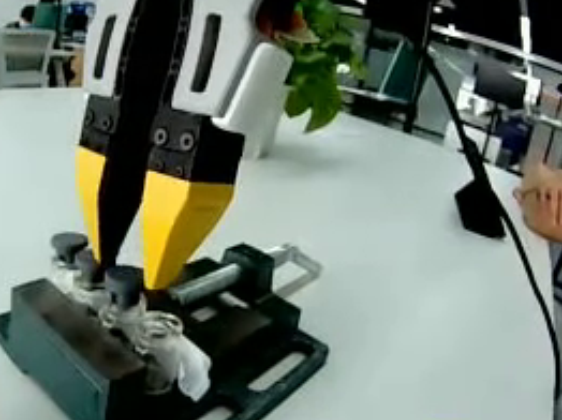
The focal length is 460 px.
What is the depth value of point 43,408? Measure in mm. Roughly is fine. Digits only. 173
Estimate the distance from the camera to point 58,123. Measure in mm. Roughly is fine. Digits only. 710
Please tell me whether point 239,403 or point 84,376 is farther from the camera. point 239,403
how far is point 222,283 from point 155,333 in real life
Measure in mm. Roughly is fine. Digits only. 82
Are the camera and point 112,382 separated by more than 400mm? (Y/N) N.
Guess how far point 155,333 is from the lens. Measure in mm. Roughly is fine. Digits only. 176
So how far away from us is point 222,283 in this picture? Measure in mm. Roughly is fine. Digits only. 257
